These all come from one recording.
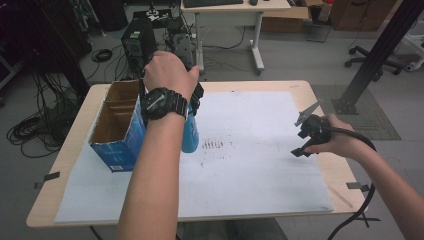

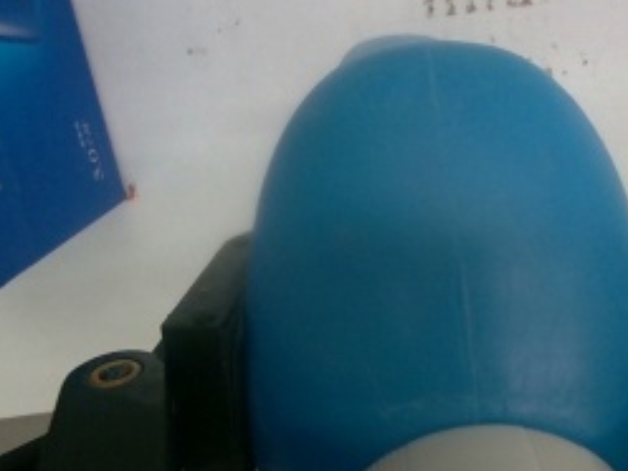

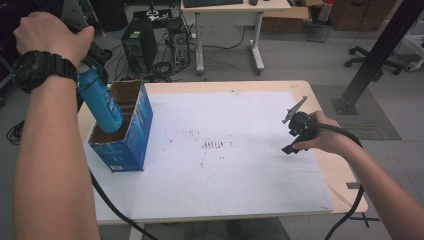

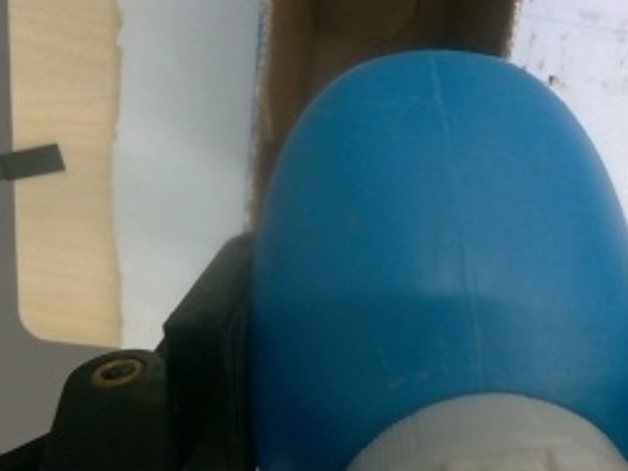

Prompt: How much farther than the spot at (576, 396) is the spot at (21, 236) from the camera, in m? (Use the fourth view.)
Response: 0.395

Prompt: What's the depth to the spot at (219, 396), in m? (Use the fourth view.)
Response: 0.076

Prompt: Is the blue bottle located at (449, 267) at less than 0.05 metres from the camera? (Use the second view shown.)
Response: no

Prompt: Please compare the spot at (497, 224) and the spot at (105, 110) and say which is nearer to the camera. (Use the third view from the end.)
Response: spot at (497, 224)

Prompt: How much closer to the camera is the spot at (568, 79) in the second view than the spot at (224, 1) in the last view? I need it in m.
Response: 0.074

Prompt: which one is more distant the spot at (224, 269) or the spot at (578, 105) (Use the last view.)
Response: spot at (578, 105)

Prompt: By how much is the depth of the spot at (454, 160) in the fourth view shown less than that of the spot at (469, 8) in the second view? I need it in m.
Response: 0.228

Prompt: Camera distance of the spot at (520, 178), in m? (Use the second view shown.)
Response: 0.071

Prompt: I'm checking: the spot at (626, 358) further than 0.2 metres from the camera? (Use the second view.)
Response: no

